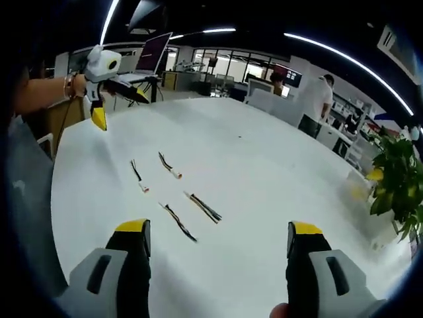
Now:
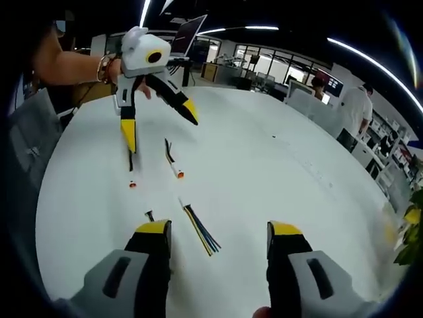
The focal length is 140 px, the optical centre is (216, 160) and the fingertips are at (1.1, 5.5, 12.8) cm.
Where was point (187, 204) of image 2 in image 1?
[192, 194]
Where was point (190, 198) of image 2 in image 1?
[193, 190]
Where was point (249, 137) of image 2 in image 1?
[222, 140]
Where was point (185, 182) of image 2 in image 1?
[186, 181]
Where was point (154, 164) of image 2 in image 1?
[157, 172]
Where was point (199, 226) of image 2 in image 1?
[205, 206]
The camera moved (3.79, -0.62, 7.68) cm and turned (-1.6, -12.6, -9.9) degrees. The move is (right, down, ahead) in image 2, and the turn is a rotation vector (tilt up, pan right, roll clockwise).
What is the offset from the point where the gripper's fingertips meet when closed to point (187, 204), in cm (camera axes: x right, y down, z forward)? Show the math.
Match in image 1: (192, 194)
Lens distortion: small
Corrected for the turn = (192, 194) rotated by (1.6, 12.6, 9.9) degrees = (218, 187)
Disparity in x = 218 - 187 = 31 px
Pixels from centre = 218 - 216 = 2 px
Depth = (focal length * move right - pixels from centre * move ahead) / disparity = (140 * 3.79 - 2 * 7.68) / 31 = (530.6 - 15.36) / 31 = 515.24 / 31 = 16.6 cm
Right of the camera ≈ -3.6 cm
Down from the camera ≈ 5.4 cm
Offset = (right, down, depth) - fingertips = (-3.6, 5.4, 16.6) - (1.1, 5.5, 12.8) = (-4.7, -0.1, 3.8) cm
Between the fingers? no
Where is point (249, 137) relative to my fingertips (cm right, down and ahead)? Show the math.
Match in image 1: (222, 140)
Lens distortion: small
Corrected for the turn = (222, 140) rotated by (1.6, 12.6, 9.9) degrees = (258, 139)
Disparity in x = 258 - 249 = 9 px, too small to triangulate
Depth ≈ 33.9 cm
Right of the camera ≈ 8.2 cm
Down from the camera ≈ -5.8 cm
Offset = (right, down, depth) - fingertips = (8.2, -5.8, 33.9) - (1.1, 5.5, 12.8) = (7.1, -11.3, 21.1) cm
Between the fingers? no
